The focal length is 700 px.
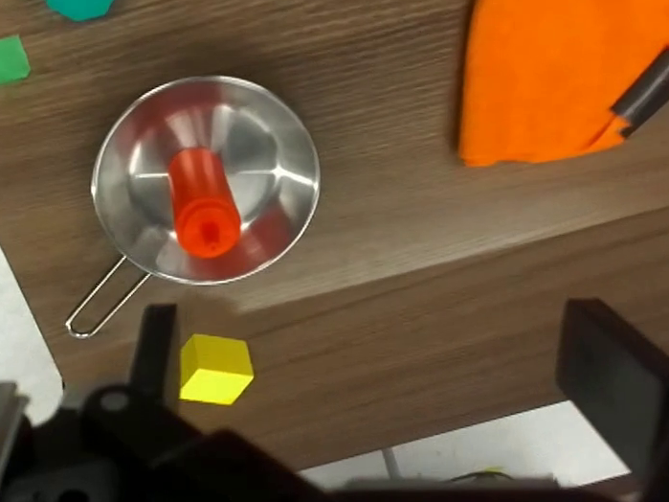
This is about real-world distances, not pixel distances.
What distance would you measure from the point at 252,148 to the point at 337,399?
0.23 m

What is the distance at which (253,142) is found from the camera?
0.42 meters

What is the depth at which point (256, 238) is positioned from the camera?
448 millimetres

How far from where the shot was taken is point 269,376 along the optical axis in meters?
0.53

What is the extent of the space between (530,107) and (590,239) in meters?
0.14

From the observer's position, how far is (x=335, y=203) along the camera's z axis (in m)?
0.47

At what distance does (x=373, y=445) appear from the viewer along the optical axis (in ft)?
1.96

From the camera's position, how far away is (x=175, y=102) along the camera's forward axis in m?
0.40

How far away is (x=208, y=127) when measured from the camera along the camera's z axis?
1.362ft

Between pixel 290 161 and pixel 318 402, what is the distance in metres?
0.22

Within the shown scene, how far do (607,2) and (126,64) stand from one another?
27.5 centimetres

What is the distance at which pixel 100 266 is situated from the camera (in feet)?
1.49

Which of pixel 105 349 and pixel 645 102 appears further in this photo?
pixel 105 349

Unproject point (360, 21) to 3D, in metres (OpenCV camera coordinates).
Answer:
(0.014, -0.133, 0.413)

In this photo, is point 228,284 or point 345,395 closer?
point 228,284

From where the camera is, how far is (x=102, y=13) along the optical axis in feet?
1.11

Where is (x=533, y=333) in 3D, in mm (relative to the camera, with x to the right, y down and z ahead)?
(154, 65, 574)

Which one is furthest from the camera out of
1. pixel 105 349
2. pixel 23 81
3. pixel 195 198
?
pixel 105 349

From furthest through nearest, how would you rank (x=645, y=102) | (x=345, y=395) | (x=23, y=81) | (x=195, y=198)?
(x=345, y=395) > (x=645, y=102) > (x=23, y=81) > (x=195, y=198)

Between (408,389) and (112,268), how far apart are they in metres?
0.26

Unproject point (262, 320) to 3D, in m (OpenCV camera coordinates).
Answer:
(-0.053, 0.050, 0.507)

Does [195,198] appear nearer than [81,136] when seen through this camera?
Yes

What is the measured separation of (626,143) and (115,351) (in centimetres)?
38.0
